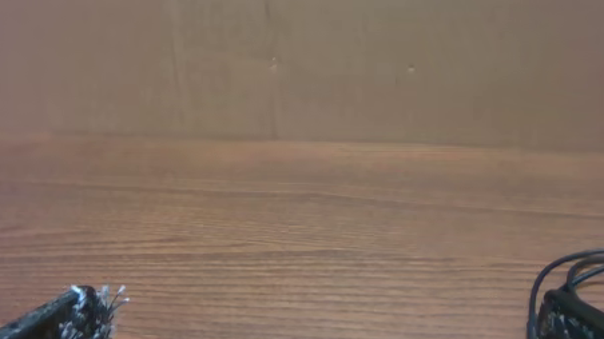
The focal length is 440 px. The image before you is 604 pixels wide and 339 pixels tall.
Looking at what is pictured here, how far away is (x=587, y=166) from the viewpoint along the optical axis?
0.535 metres

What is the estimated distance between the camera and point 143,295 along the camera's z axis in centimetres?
37.7

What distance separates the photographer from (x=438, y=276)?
372mm

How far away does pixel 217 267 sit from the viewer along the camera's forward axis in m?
0.403

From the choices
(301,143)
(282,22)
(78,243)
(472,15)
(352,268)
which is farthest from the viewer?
(301,143)

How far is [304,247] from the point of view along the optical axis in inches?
16.66

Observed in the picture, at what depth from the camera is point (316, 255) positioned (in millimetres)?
409

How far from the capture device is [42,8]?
64.9cm

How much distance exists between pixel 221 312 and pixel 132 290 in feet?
0.283

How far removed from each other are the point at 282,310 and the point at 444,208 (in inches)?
8.51

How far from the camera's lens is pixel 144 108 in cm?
69.0

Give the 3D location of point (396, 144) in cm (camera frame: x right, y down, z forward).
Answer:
(13.8, -3.6, 62.5)

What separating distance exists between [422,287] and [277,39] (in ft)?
1.282

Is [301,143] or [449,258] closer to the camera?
[449,258]

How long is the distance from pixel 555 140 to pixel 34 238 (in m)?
0.649

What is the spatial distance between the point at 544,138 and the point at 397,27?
0.258m

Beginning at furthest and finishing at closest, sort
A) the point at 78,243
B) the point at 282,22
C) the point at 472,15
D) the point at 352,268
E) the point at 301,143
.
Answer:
the point at 301,143
the point at 282,22
the point at 472,15
the point at 78,243
the point at 352,268

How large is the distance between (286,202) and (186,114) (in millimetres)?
270

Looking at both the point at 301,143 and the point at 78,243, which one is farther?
the point at 301,143

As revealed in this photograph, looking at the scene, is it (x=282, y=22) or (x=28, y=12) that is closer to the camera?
(x=282, y=22)

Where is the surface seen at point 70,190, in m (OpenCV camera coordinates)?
(-0.286, 0.025, 0.552)

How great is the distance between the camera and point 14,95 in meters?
0.729

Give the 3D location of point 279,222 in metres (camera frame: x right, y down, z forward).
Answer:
(-0.023, 0.055, 0.464)
